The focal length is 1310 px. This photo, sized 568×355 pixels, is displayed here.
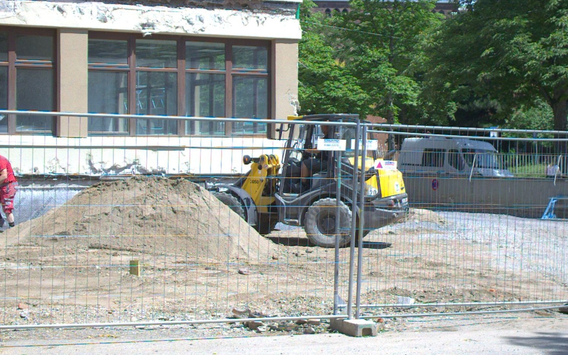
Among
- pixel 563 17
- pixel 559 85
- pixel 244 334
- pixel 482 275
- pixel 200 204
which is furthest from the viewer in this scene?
pixel 559 85

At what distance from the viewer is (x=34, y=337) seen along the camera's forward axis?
38.2 ft

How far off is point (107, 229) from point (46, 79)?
500 inches

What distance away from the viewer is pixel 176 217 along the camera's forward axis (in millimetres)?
21919

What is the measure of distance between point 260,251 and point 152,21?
11.9 meters

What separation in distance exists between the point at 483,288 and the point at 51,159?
15.6 meters

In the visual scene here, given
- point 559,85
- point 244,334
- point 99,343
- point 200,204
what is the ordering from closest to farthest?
1. point 99,343
2. point 244,334
3. point 200,204
4. point 559,85

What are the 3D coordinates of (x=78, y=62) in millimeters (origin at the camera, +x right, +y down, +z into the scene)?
(-4896, -2717, 31347)

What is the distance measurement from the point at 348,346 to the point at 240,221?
1051 cm

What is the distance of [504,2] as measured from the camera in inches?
1793

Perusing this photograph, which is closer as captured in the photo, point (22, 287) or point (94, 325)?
point (94, 325)

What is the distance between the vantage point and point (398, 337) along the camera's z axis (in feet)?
40.6

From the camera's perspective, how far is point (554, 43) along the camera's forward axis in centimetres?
4576

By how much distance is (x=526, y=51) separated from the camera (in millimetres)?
41521

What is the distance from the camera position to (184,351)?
1125 cm

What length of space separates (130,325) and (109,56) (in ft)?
86.3

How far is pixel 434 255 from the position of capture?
23358 mm

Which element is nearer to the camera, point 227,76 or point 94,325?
point 94,325

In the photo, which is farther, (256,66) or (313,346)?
(256,66)

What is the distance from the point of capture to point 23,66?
30.9 metres

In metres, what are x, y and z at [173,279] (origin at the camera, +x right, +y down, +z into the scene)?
(-1.44, 1.33, 17.19)

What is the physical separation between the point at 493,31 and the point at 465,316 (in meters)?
30.2

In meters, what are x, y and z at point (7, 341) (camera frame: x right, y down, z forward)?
(-2.44, 1.44, 11.58)
